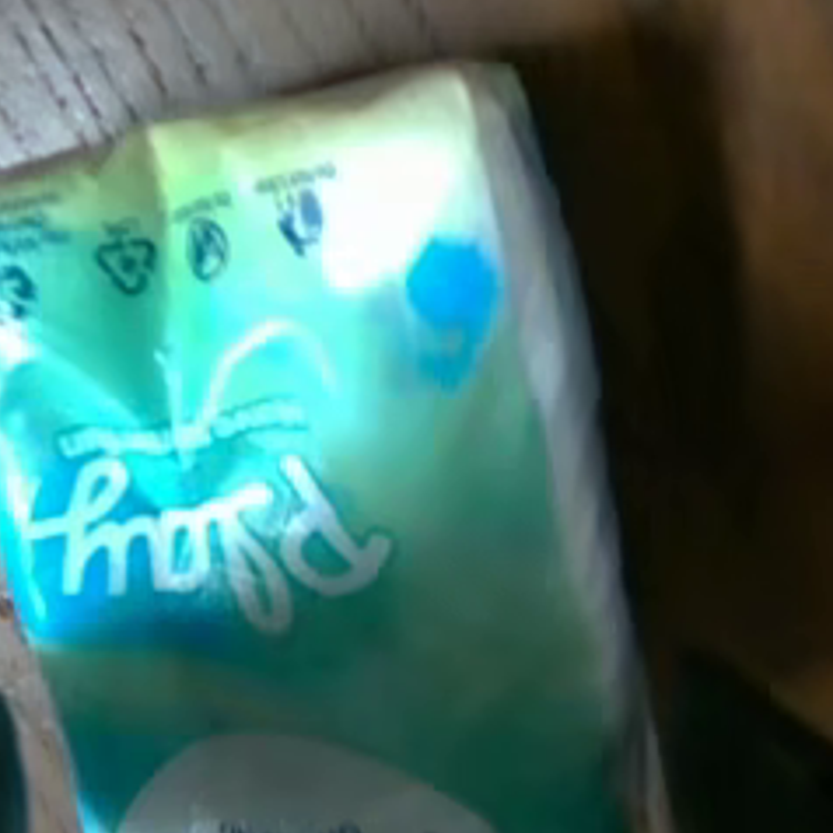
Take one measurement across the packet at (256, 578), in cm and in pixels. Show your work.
Physical size ≈ 4.6 cm
Endpoints: (31, 635), (605, 492)
Size in the image = √((605 - 31)² + (635 - 492)²) = 592 px
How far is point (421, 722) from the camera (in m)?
0.084
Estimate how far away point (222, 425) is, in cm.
8.3
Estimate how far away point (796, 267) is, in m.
0.101
